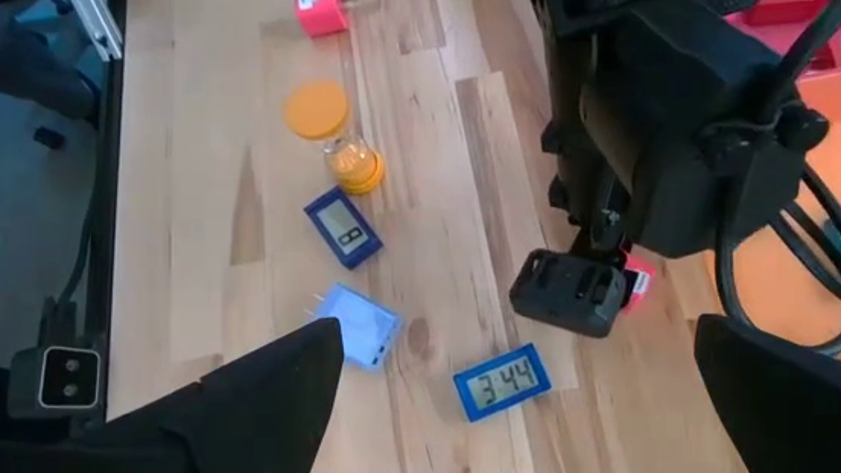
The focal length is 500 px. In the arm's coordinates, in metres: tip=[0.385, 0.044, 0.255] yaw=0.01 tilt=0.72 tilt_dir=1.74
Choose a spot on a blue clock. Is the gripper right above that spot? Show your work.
Blue clock: at (505, 380)
Going straight down, the gripper lands at: (546, 400)
Offset right in the image: about -0.028 m
Offset up in the image: about 0.013 m
Image right, in the arm's axes = (cos(yaw), sin(yaw)) = (cos(0.01), sin(0.01)) = (1.000, 0.010)
Image up, in the arm's axes = (-sin(yaw), cos(yaw)) = (-0.010, 1.000)
Move = offset right * image right + offset up * image up = -0.028 * (1.000, 0.010) + 0.013 * (-0.010, 1.000) = (-0.028, 0.013) m
Goal = tip + move = (0.385, 0.044) + (-0.028, 0.013) = (0.357, 0.057) m
Length of the move = sqrt((-0.028)^2 + 0.013^2) = 0.031 m
Lined up (within 0.02 m)? 0.031 >= 0.02, so no
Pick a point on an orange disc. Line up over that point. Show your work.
Orange disc: at (315, 107)
Going straight down, the gripper lands at: (546, 400)
Offset right in the image: about -0.145 m
Offset up in the image: about 0.183 m
Image right, in the arm's axes = (cos(yaw), sin(yaw)) = (cos(0.01), sin(0.01)) = (1.000, 0.010)
Image up, in the arm's axes = (-sin(yaw), cos(yaw)) = (-0.010, 1.000)
Move = offset right * image right + offset up * image up = -0.145 * (1.000, 0.010) + 0.183 * (-0.010, 1.000) = (-0.147, 0.182) m
Goal = tip + move = (0.385, 0.044) + (-0.147, 0.182) = (0.238, 0.226) m
Length of the move = sqrt((-0.147)^2 + 0.182^2) = 0.234 m
Lined up before the move (within 0.02 m)? 0.234 >= 0.02, so no
